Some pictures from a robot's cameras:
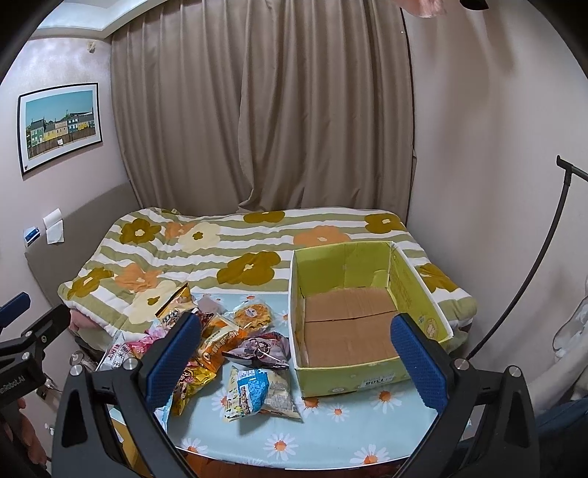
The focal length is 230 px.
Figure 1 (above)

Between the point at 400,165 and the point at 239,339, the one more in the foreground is the point at 239,339.
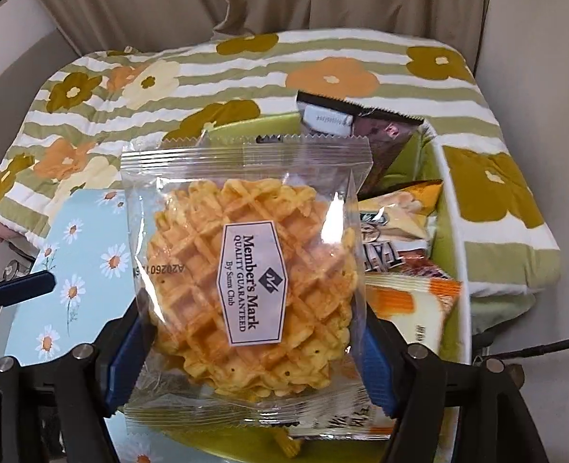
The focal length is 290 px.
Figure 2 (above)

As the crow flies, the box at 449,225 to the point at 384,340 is 14.8 cm.
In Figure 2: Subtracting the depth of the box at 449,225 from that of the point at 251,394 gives -9.5 cm.
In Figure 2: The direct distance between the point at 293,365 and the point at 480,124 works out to 76.1 cm.
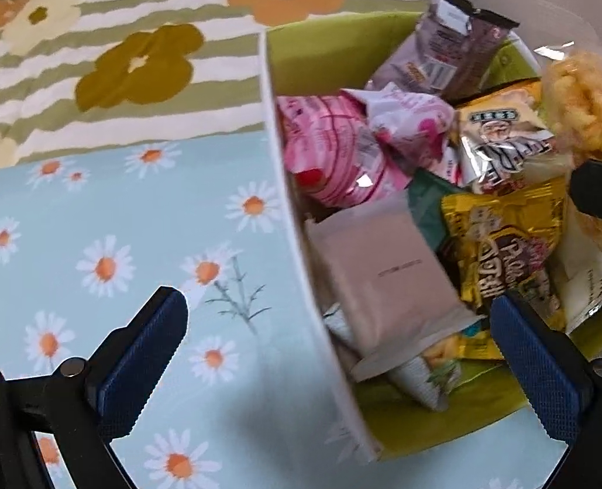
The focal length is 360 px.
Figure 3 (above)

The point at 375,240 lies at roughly 21.7 cm from the camera.
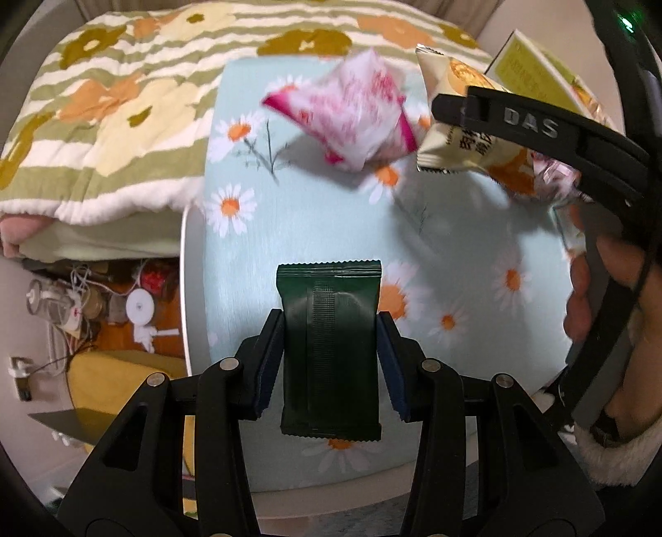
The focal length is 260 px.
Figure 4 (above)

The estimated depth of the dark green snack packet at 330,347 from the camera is 10.6 cm.
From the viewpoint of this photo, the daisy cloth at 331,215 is 18.7 cm away.
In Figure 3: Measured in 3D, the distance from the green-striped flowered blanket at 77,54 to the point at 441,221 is 86.0 cm.
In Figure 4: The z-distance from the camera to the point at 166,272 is 76.5 cm.
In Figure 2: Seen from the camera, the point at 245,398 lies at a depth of 10.7 cm.
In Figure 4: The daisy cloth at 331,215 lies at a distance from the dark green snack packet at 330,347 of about 10.7 cm.
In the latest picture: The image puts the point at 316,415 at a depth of 9.4 cm.
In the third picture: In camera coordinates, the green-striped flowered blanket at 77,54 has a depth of 64.2 cm.
